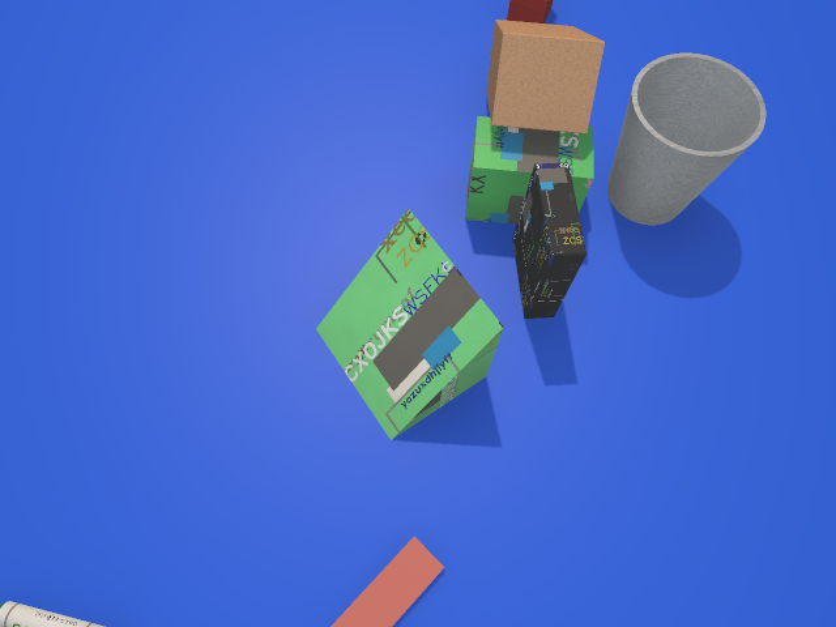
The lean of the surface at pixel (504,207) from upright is 0 degrees.
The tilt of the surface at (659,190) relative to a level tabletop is 83 degrees.
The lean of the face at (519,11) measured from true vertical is 0 degrees.
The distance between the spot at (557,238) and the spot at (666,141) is 8.3 centimetres.
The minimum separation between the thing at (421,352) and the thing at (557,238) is 4.0 centimetres.
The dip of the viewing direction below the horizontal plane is 66 degrees.
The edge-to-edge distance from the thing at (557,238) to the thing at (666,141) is 4.5 centimetres.
